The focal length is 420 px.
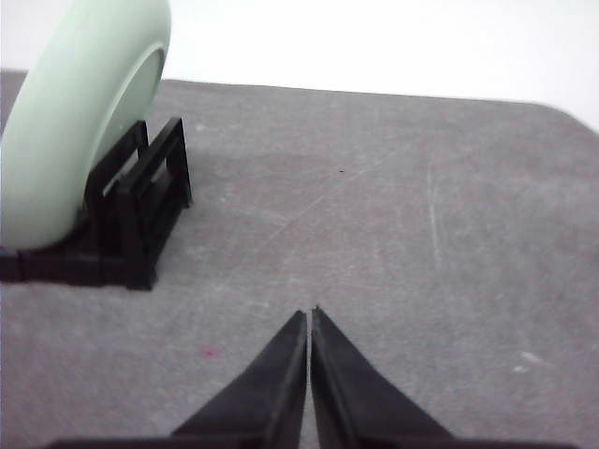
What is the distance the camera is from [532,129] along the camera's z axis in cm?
60.7

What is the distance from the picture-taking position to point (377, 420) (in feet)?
0.230

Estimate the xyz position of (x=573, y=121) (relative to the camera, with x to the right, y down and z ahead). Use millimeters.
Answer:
(405, -156, 649)

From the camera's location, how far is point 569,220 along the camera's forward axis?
0.402 m

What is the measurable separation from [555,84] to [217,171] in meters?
0.575

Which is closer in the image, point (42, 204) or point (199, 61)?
point (42, 204)

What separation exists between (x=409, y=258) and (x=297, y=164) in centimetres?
18.6

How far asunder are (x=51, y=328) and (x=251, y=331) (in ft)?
0.396

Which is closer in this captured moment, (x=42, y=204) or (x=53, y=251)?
(x=42, y=204)

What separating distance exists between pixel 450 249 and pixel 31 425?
0.303m

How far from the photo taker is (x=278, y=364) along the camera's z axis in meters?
0.090

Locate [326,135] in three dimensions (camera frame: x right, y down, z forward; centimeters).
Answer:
(2.4, -11.3, 54.3)

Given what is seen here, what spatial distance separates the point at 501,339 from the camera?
273 mm

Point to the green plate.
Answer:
(76, 112)

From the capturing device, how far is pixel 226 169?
1.458 feet

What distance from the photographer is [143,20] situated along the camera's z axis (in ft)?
0.787

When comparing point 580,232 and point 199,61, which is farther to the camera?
point 199,61

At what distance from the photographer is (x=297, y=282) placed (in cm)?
30.6
